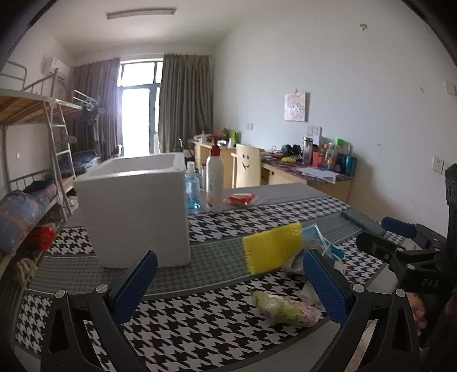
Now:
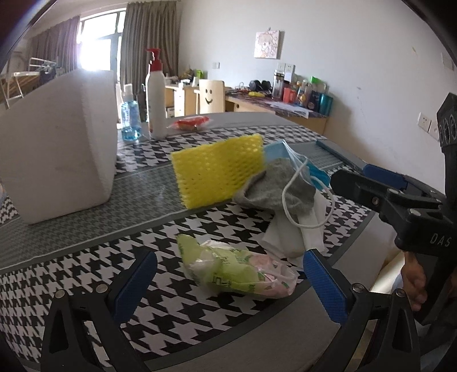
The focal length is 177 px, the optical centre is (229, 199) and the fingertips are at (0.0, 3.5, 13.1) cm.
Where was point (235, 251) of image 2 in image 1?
[286, 300]
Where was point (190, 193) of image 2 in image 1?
[255, 264]
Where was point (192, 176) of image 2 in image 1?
[257, 253]
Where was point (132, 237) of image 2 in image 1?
[215, 291]
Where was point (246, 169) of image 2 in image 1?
[290, 247]
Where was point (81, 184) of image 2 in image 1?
[171, 250]
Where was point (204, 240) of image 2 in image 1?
[266, 294]
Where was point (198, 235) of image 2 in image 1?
[260, 291]
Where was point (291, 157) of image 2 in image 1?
[320, 238]
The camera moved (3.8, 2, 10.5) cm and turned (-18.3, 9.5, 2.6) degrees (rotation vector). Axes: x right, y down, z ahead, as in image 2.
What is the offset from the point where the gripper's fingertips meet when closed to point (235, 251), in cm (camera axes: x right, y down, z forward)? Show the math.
Match in image 1: (286, 300)
Lens distortion: too large to triangulate
Depth ≈ 11.8 cm
Right of the camera = (x − centre x) × depth / focal length = (235 − 229) × 11.8 / 177 = 0.4 cm
Down from the camera = (y − centre y) × depth / focal length = (251 − 199) × 11.8 / 177 = 3.5 cm
From the fingertips = (right, down, depth) − fingertips = (0.4, 3.5, 11.8) − (0.0, 3.5, 13.1) = (0.4, 0.0, -1.3) cm
Between the fingers? yes
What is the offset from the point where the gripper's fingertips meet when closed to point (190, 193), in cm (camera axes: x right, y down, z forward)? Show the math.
Match in image 1: (255, 264)
Lens distortion: too large to triangulate
Depth ≈ 17.7 cm
Right of the camera = (x − centre x) × depth / focal length = (190 − 229) × 17.7 / 177 = -3.9 cm
Down from the camera = (y − centre y) × depth / focal length = (193 − 199) × 17.7 / 177 = -0.6 cm
From the fingertips = (right, down, depth) − fingertips = (-3.9, -0.6, 17.7) − (0.0, 3.5, 13.1) = (-3.9, -4.1, 4.6) cm
Between the fingers? no
